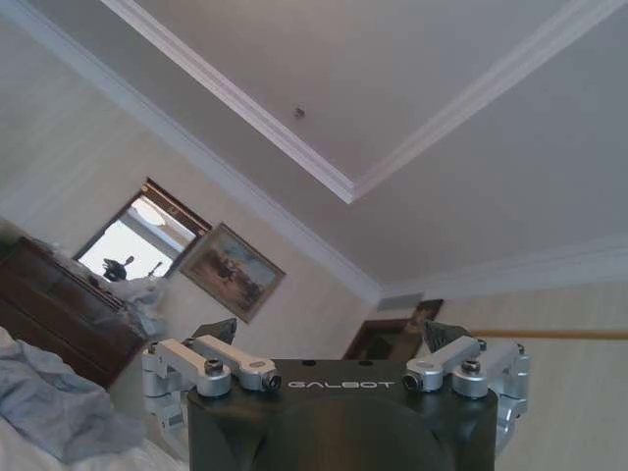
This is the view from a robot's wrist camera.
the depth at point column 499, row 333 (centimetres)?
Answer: Somewhere near 218.5 centimetres.
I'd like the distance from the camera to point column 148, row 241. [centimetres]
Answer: It's roughly 341.5 centimetres from the lens.
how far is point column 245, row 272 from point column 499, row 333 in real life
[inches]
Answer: I'd say 89.0 inches.
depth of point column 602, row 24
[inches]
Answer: I'd estimate 49.1 inches.
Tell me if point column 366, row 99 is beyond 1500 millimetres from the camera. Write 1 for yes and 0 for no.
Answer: 1
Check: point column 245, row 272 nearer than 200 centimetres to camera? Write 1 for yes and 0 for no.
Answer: 0
